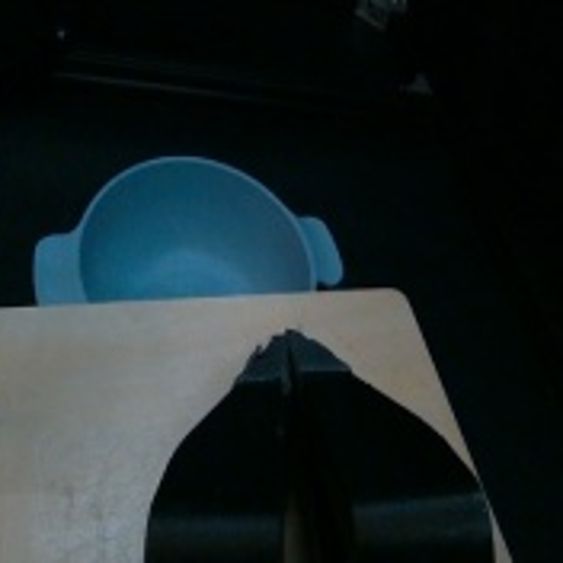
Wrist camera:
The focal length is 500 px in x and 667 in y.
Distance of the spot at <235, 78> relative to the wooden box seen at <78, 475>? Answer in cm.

40.1

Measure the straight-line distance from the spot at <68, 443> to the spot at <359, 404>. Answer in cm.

6.7

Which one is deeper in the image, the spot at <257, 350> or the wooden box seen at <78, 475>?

spot at <257, 350>

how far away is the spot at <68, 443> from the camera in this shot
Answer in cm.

11.2

